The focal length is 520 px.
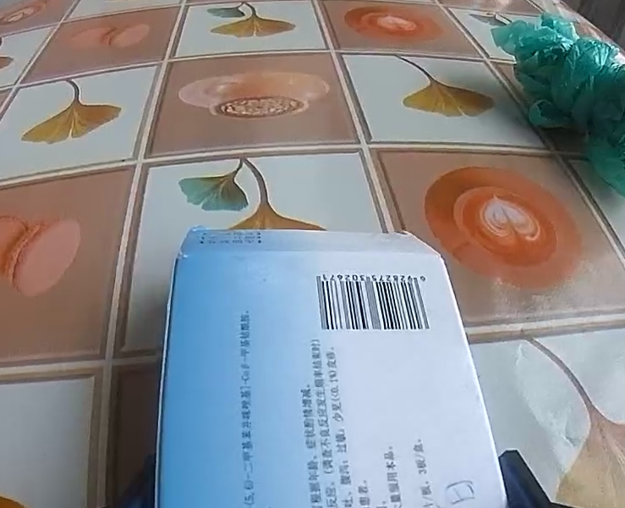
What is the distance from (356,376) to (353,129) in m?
0.157

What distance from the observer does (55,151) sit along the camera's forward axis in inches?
8.99

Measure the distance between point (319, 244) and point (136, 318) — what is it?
2.72 inches

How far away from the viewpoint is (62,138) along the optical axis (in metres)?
0.235

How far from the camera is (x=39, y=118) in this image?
24.9 centimetres

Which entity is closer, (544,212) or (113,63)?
(544,212)

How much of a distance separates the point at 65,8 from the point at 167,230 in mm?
301

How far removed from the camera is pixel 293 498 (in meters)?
0.092

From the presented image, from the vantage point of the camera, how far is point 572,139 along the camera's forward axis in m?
0.254

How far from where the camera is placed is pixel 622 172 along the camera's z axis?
207mm

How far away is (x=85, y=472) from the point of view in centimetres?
12.8

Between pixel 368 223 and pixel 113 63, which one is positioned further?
pixel 113 63

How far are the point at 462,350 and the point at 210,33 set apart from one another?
0.278 m

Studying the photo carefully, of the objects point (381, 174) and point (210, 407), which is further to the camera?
point (381, 174)

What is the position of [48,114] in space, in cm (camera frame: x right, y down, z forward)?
(-14.2, -7.9, 25.1)

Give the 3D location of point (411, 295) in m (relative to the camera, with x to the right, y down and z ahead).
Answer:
(0.025, 0.010, 0.129)

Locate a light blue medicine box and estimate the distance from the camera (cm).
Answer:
(332, 466), 9.7 cm

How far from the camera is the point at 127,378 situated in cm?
14.9
